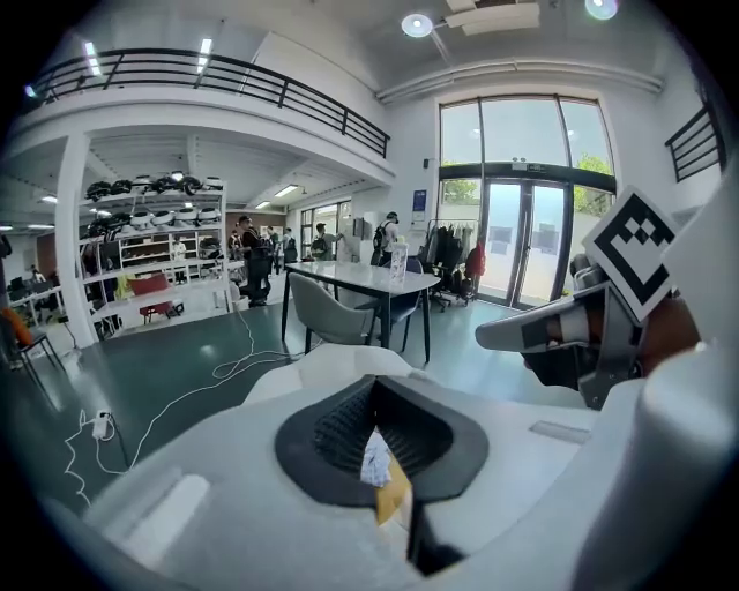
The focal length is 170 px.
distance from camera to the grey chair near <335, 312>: 0.7 meters
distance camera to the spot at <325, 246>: 3.4 meters
